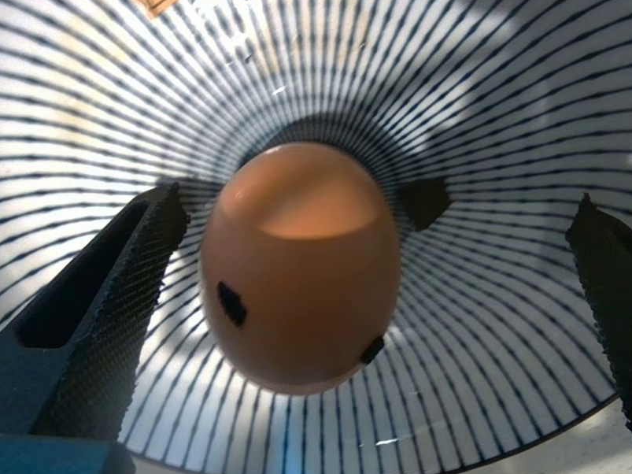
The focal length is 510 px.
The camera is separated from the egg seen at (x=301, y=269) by 96 millimeters.
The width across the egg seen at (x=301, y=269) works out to 41 millimeters.
